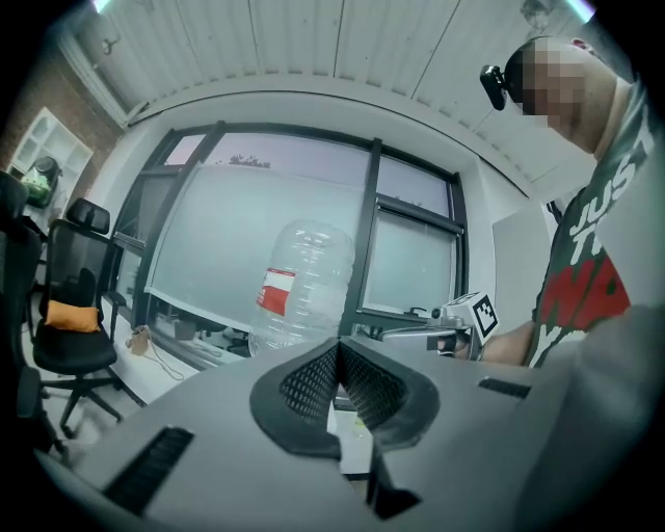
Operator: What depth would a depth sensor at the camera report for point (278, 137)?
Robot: 1224 millimetres
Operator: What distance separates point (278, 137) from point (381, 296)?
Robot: 1685 millimetres
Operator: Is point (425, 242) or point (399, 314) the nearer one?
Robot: point (399, 314)
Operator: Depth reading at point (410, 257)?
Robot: 1112 millimetres
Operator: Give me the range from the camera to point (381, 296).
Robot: 1036 millimetres
